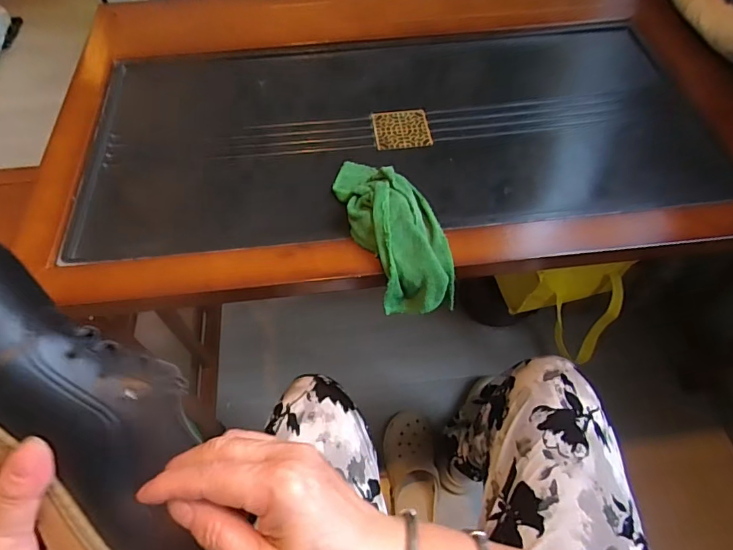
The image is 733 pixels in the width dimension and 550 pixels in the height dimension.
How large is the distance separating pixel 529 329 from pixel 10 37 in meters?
1.68

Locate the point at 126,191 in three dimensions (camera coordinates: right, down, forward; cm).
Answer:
(-26.3, -9.2, 50.6)

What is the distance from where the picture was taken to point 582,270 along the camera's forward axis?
75.3 cm

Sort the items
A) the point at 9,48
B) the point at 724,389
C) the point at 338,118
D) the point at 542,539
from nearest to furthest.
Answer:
the point at 542,539, the point at 338,118, the point at 724,389, the point at 9,48

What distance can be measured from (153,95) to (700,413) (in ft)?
3.44

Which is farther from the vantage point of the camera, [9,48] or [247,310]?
[9,48]

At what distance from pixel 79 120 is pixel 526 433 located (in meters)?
0.62

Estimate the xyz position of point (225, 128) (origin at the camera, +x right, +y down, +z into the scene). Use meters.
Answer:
(-0.172, -0.178, 0.565)

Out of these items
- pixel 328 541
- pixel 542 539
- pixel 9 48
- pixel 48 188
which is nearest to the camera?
pixel 328 541

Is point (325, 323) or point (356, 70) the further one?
point (325, 323)

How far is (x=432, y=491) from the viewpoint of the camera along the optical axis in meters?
0.84

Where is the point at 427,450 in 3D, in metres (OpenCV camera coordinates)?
(0.114, 0.325, 0.857)

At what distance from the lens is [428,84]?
59.4cm

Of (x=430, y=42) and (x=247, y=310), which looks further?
(x=247, y=310)

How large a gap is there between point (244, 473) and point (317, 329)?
0.78m

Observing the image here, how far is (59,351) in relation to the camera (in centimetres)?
23.8

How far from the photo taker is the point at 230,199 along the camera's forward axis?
51.8 centimetres

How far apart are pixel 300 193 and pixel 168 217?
0.472ft

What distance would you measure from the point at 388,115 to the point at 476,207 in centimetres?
17.7

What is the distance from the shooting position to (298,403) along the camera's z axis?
0.53 meters

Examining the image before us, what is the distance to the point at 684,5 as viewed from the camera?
596 millimetres

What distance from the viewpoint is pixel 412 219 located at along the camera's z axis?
44.7 centimetres

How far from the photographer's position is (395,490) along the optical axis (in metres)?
0.83
